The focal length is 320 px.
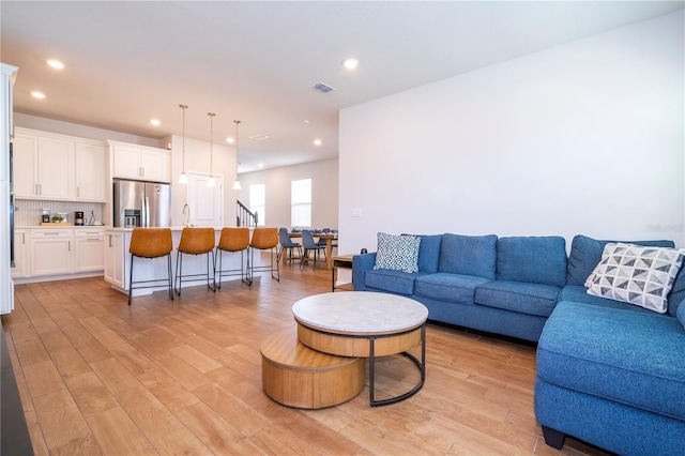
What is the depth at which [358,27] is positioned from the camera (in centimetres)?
296

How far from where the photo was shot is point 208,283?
520 centimetres

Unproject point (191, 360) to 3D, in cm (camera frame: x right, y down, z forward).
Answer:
(-117, 102, 246)

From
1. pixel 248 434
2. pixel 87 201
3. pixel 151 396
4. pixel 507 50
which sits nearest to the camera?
pixel 248 434

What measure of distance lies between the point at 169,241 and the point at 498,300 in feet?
13.4

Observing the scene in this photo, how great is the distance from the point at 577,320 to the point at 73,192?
7523 mm

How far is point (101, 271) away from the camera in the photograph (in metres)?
6.03

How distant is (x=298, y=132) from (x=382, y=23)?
12.7 feet

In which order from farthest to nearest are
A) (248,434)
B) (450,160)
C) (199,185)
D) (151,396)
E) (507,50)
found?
1. (199,185)
2. (450,160)
3. (507,50)
4. (151,396)
5. (248,434)

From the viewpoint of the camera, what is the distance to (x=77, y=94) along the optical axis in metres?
4.66

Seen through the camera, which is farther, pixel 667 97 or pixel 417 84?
pixel 417 84

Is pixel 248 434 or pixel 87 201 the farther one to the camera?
pixel 87 201

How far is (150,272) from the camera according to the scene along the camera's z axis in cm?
466

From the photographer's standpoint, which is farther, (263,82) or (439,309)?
(263,82)

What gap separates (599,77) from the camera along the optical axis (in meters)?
3.07

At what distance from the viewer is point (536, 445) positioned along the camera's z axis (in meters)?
1.57

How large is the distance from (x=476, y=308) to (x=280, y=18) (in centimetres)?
318

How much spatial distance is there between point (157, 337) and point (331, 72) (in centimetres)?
342

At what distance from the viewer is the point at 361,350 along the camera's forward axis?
185 centimetres

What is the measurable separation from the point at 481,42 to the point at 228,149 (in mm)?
6193

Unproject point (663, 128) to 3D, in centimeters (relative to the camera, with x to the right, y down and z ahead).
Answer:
(282, -87, 280)

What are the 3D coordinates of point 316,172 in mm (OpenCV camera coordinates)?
(-799, -1680, 9688)

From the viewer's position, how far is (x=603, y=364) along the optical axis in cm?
142
